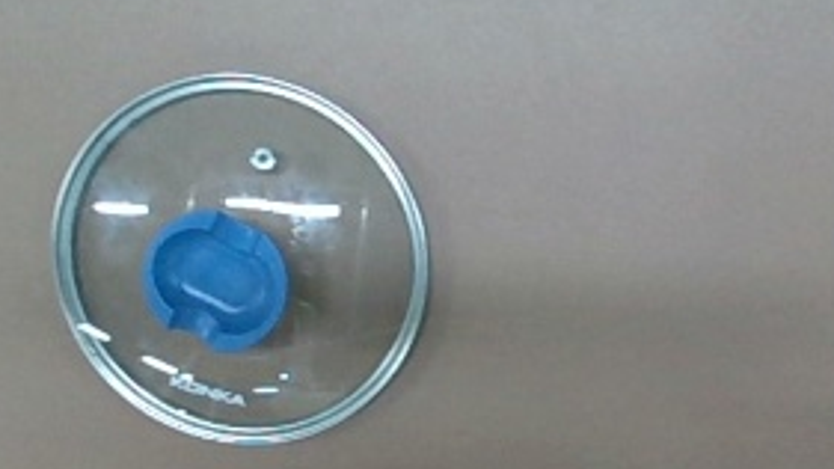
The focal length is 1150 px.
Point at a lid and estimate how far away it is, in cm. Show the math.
Position in the image: (235, 298)
Opposite edges: (57, 259), (425, 259)
Span in the image = 425 - 57 = 368 px
Real span ≈ 17.0 cm
Distance = focal length * real span / span in the image = 1150 * 17.0 / 368 = 53.1 cm
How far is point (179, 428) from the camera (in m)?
0.552
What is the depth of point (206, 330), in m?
0.484
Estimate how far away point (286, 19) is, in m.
0.506
